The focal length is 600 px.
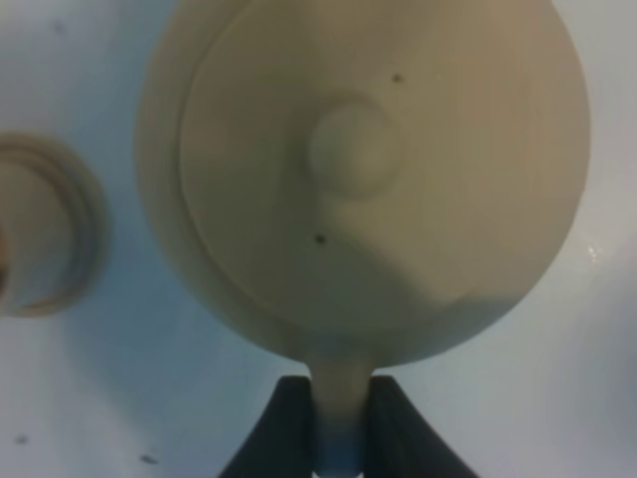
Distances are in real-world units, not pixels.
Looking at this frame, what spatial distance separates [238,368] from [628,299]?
0.158 metres

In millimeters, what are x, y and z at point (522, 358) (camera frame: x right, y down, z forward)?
(80, 48, 239)

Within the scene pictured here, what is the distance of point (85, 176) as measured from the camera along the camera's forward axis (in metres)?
0.255

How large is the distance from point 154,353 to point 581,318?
178 mm

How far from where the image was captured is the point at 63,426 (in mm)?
291

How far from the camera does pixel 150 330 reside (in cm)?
26.9

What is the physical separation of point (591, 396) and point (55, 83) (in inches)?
9.71

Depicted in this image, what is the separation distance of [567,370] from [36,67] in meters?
0.243

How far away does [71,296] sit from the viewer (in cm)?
27.2

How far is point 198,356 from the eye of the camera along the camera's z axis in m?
0.267

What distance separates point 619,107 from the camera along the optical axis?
0.209m

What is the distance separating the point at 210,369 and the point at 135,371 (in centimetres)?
3.6

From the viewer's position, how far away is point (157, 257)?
0.847 ft

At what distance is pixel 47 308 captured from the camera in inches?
10.76

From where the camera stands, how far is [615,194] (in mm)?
217

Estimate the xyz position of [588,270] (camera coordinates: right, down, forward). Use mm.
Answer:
(100, 13, 225)

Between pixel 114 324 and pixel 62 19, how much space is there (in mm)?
129

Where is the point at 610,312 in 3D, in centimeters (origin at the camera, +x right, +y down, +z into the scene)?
(10.9, 2.8, 22.8)
